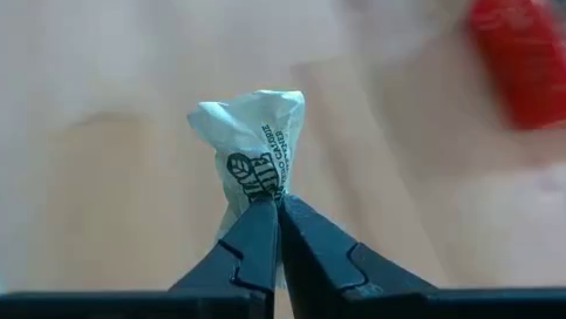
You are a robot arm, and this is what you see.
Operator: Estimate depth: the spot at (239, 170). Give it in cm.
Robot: 10.5
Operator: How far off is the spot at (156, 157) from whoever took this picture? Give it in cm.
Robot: 19.0
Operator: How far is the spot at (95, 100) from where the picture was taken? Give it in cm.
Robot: 19.3
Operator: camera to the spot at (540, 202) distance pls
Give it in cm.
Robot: 23.1
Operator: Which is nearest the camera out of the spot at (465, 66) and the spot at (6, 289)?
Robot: spot at (6, 289)
